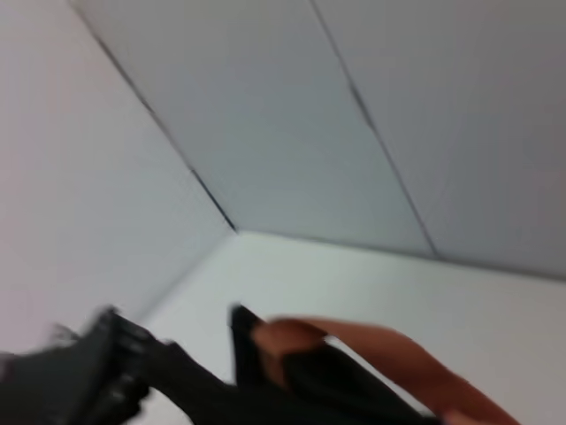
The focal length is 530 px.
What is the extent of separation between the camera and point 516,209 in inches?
17.26

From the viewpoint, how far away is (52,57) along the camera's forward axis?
0.715 meters

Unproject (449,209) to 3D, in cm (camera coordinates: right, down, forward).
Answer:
(14.8, -0.4, 49.4)

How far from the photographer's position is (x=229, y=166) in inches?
29.31

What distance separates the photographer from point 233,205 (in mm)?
828

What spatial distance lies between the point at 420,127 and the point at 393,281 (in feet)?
0.699

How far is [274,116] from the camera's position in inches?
23.26

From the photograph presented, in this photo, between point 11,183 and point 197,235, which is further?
point 197,235

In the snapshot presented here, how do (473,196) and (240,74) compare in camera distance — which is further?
(240,74)

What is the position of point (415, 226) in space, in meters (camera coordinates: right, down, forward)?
(0.131, 0.013, 0.557)

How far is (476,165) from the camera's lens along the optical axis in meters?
0.432

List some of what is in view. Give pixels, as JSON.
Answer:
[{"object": "handle", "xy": [355, 344]}]

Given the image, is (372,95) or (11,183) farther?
(11,183)

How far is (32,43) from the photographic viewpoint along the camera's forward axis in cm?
69.8

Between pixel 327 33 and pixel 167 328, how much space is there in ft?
1.651

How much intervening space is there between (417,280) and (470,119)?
223 mm

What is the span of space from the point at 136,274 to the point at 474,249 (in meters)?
0.509

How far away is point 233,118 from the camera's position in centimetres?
65.0
